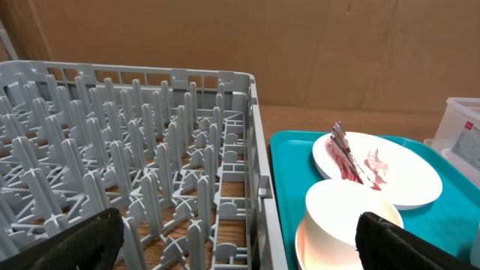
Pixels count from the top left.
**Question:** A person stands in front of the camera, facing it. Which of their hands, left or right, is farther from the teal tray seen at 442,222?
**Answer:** Right.

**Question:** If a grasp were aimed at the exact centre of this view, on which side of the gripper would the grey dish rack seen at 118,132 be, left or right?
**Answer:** Left.

